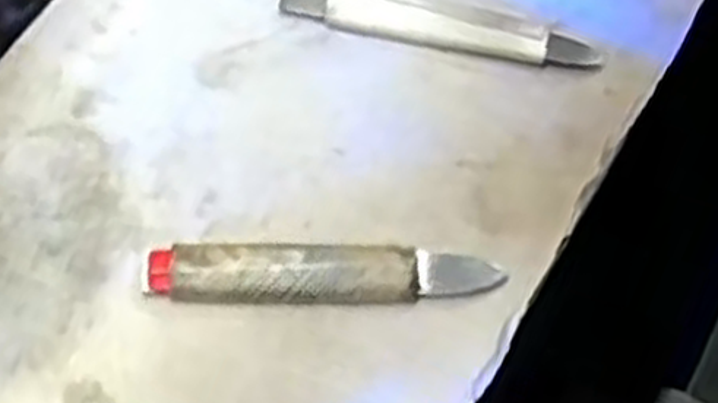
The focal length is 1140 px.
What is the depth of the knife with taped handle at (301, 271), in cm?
53.4
